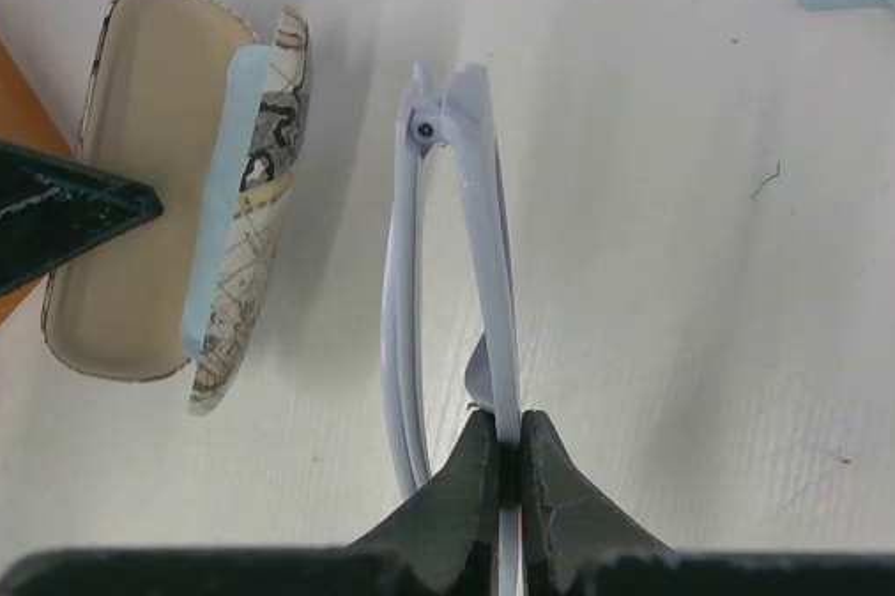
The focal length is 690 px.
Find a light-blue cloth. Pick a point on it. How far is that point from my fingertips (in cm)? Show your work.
Where the fingertips would meet: pixel (513, 423), depth ~ 14.9 cm
Light-blue cloth: pixel (248, 68), depth ~ 27.6 cm
Forward = object depth - fingertip depth = 27.6 - 14.9 = 12.7 cm
Right of the fingertips ~ -10.8 cm
Down from the fingertips ~ -12.9 cm
Distance = sqrt(forward**2 + right**2 + down**2) = sqrt(12.7**2 + (-10.8)**2 + (-12.9)**2) = 21.1 cm
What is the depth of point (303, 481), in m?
0.326
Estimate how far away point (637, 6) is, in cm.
28.6
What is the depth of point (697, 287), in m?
0.277
